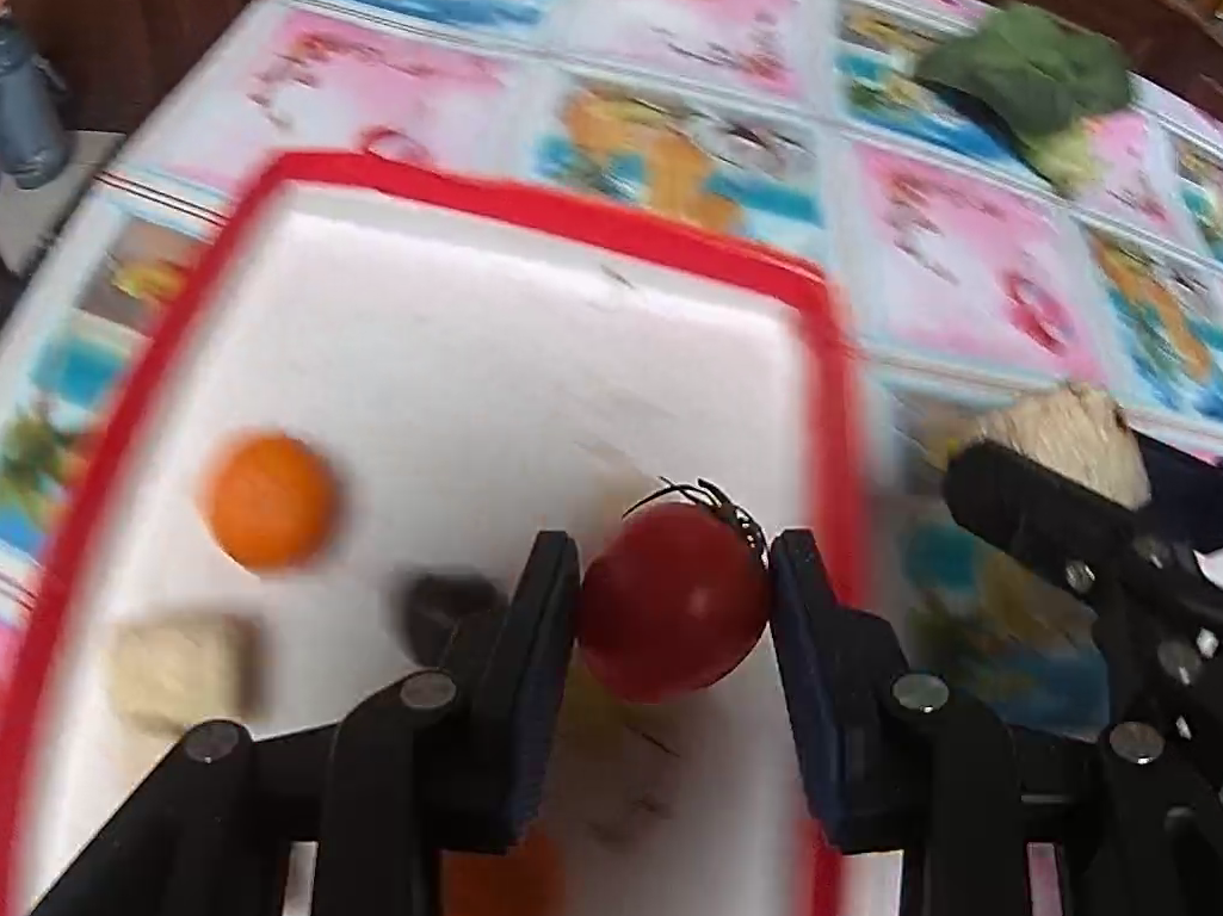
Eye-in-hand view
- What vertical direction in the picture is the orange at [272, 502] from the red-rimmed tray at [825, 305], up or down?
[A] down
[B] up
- A
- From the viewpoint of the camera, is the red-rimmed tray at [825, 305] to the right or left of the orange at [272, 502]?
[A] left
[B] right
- B
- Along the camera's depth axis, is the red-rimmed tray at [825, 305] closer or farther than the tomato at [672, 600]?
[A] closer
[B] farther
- B
